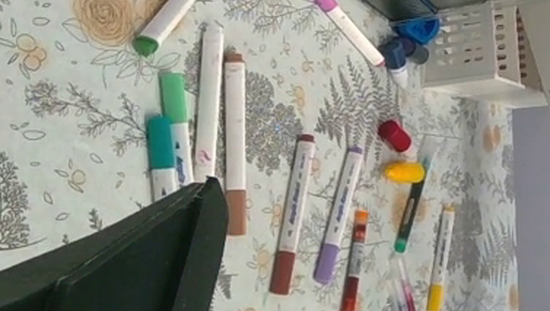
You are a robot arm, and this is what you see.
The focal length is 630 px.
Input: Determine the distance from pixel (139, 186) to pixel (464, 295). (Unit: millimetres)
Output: approx 494 millimetres
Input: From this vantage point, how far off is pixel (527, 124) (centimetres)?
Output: 94.2 centimetres or so.
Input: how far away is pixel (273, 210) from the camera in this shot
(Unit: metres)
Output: It's 0.477 metres away.
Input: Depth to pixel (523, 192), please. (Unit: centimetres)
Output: I'd estimate 94.4 centimetres.
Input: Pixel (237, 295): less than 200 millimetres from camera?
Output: no
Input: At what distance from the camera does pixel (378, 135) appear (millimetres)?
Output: It's roughly 604 millimetres from the lens.
